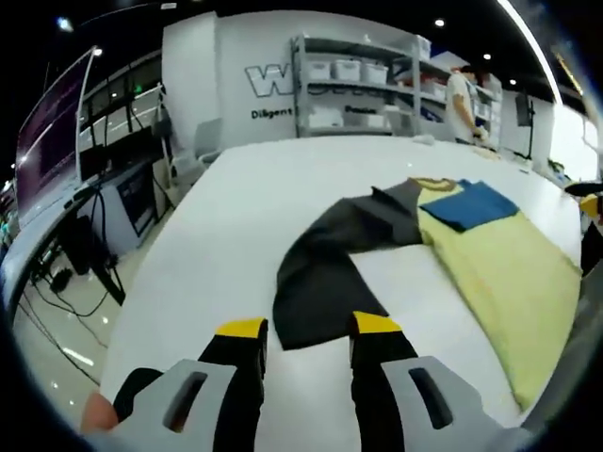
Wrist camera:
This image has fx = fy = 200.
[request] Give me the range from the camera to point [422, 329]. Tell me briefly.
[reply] About 12.8cm.
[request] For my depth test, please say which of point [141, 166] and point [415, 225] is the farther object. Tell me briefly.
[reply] Looks like point [141, 166].
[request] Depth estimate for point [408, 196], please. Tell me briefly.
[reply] Estimated at 32.3cm.
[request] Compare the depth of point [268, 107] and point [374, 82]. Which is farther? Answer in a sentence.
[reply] Point [268, 107] is deeper.
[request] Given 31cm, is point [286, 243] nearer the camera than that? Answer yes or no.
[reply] yes
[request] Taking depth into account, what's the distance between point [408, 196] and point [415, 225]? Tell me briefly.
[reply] About 10.2cm, straight-line.
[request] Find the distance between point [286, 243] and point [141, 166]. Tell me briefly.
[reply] Roughly 213.2cm in a straight line.
